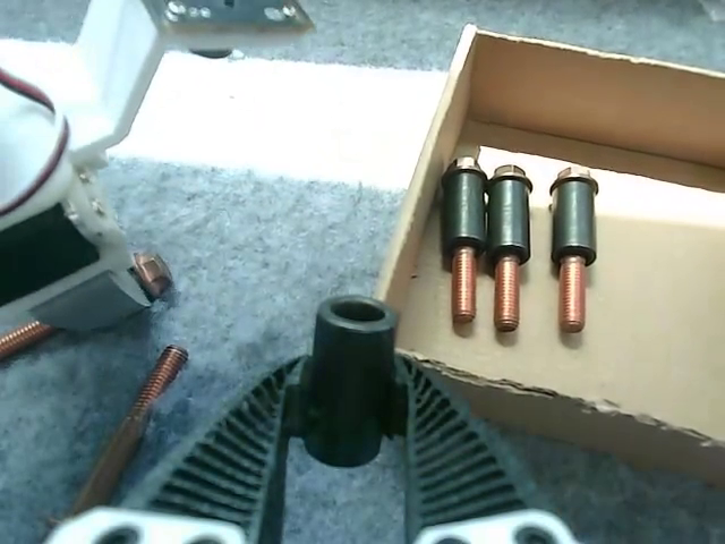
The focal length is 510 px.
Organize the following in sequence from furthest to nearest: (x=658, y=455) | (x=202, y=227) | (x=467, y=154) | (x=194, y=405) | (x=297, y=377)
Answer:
(x=467, y=154) → (x=202, y=227) → (x=194, y=405) → (x=658, y=455) → (x=297, y=377)

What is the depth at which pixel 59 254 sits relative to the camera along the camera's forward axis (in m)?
0.135

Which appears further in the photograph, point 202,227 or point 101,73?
point 202,227

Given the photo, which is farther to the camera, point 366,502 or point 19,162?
point 366,502

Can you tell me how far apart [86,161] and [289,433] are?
3.46 inches

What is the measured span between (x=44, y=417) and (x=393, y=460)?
12.9 cm

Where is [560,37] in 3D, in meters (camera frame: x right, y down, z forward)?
(0.108, -0.138, 0.301)

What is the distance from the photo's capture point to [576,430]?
0.165 meters

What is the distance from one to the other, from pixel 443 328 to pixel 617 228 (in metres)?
0.095

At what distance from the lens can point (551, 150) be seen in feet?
0.830

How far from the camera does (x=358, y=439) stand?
0.371 ft

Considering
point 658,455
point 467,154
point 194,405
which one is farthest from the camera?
point 467,154

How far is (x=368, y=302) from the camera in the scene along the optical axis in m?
0.120

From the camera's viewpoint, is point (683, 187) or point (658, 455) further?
point (683, 187)

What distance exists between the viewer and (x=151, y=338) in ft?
0.671

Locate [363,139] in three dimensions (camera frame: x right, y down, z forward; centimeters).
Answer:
(-0.6, -6.8, 26.0)

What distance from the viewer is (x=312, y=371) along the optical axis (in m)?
0.114

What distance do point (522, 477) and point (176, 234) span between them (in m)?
0.191

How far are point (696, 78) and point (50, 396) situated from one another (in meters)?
0.287

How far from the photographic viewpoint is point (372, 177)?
247 mm

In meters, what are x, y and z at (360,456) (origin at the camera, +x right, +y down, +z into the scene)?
(-0.003, 0.041, 0.114)

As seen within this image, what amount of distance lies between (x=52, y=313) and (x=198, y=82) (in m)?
0.166

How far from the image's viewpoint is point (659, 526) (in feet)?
0.555
